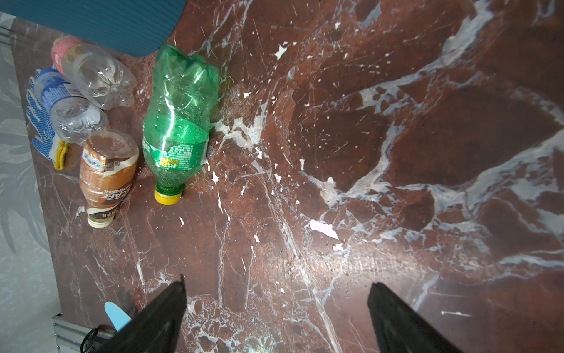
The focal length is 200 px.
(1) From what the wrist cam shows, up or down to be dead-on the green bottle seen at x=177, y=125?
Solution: up
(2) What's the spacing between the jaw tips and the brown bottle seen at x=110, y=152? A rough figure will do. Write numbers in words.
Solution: two hundred sixty-five millimetres
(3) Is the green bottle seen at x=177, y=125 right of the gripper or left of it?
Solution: left
